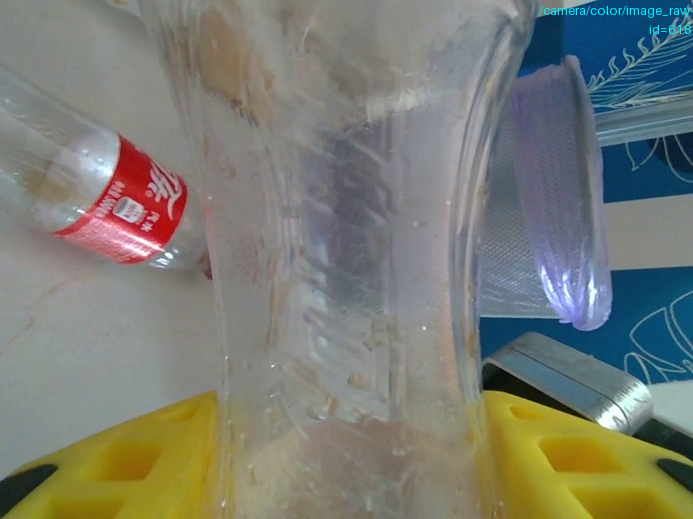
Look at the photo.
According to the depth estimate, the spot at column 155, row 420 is 7.9 centimetres from the camera.
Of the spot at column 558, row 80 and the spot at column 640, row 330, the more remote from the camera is the spot at column 640, row 330.
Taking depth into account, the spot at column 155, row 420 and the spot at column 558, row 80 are 37.7 centimetres apart.
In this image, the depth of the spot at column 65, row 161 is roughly 18.8 centimetres.
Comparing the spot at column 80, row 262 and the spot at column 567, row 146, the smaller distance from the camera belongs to the spot at column 80, row 262.
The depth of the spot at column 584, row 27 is 50.1 centimetres.
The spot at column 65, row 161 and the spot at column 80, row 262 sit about 7.8 centimetres from each other.
